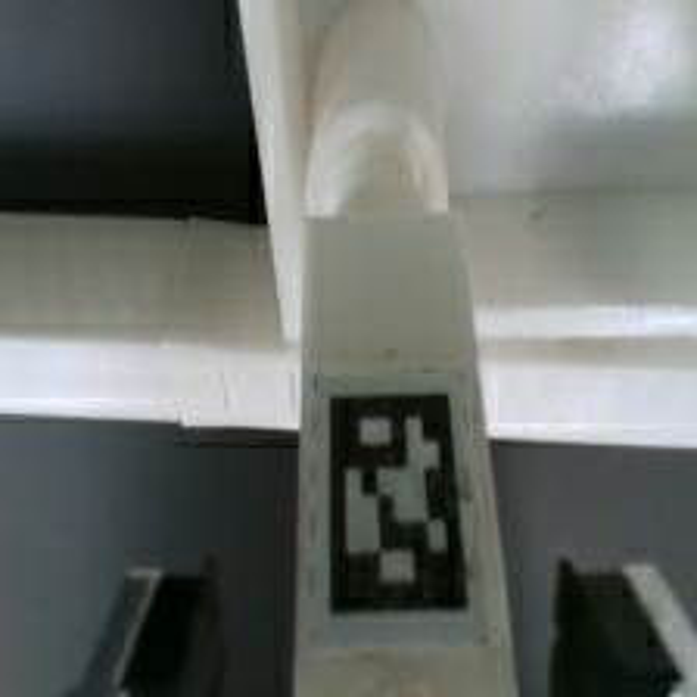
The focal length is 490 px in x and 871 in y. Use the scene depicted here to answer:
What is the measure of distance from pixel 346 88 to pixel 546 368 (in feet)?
0.246

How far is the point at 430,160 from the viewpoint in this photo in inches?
4.43

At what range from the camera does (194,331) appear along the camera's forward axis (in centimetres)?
14.3

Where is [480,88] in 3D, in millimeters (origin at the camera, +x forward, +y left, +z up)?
(136, -35, 39)

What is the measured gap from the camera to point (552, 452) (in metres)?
0.207

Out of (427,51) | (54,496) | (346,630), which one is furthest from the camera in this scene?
(54,496)

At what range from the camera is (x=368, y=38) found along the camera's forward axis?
0.117 m

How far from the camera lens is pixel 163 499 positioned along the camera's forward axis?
0.232 m

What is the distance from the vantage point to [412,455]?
3.22 inches

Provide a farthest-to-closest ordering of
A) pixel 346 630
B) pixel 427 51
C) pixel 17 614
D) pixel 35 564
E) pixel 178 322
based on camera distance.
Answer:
pixel 17 614 → pixel 35 564 → pixel 178 322 → pixel 427 51 → pixel 346 630

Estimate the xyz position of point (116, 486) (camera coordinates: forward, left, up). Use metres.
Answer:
(0.229, 0.110, -0.038)

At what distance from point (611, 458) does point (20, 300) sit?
21.8 centimetres

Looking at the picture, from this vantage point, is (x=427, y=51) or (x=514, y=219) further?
(x=514, y=219)

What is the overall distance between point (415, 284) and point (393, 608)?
3.5 cm

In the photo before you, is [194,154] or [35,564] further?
[35,564]

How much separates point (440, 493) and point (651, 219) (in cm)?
10.4

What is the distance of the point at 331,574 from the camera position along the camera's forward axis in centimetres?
7.6

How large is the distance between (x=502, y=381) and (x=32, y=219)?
5.96 inches

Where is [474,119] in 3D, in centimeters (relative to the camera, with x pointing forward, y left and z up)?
(14.0, -3.4, 3.6)

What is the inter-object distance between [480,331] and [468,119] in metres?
0.034

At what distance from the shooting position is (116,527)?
0.245 meters

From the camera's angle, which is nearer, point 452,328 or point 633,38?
point 452,328

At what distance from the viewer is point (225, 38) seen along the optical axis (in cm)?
13.2
